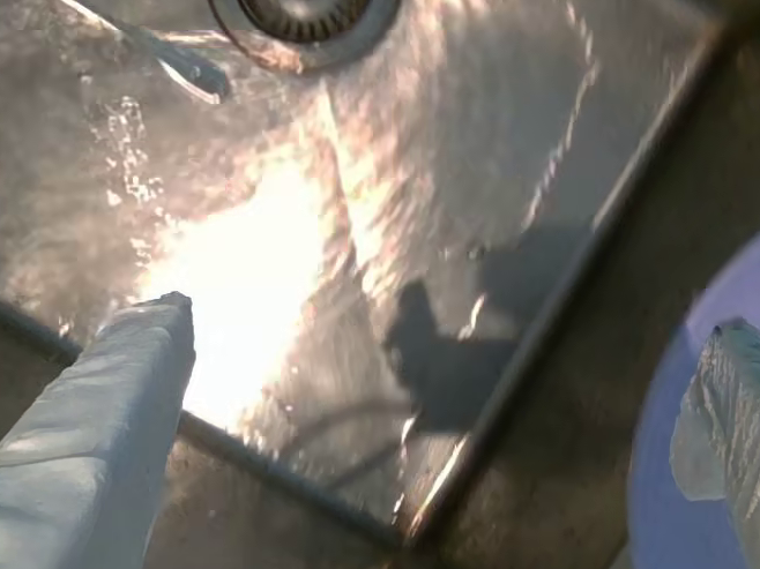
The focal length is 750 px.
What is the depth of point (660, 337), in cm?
33.3
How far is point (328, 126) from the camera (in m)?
0.471
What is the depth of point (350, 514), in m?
0.482
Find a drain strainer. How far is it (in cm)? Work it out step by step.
Pixel: (304, 6)
Endpoints: (216, 13), (394, 13)
Span in the image = 394 - 216 = 178 px
Physical span ≈ 11.2 cm
Distance from the camera = focal length * physical span / span in the image = 750 * 11.2 / 178 = 47.2 cm
